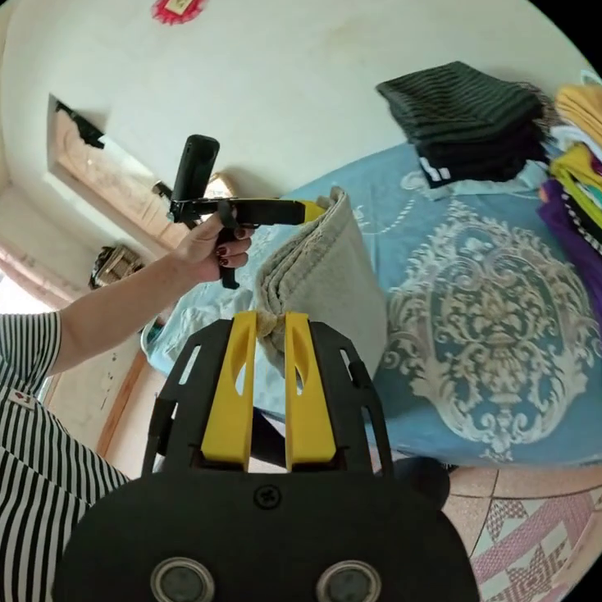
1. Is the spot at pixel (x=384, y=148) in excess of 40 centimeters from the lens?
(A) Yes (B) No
A
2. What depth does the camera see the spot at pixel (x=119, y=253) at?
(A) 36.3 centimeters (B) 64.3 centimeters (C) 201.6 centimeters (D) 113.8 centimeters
C
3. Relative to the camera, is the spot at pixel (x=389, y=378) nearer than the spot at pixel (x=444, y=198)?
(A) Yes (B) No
A
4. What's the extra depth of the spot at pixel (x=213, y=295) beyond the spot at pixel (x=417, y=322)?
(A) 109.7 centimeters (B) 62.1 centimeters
B
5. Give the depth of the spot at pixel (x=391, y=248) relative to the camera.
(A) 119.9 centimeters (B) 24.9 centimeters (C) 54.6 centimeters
C
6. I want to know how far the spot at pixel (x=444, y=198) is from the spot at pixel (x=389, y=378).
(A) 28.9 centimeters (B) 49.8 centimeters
B
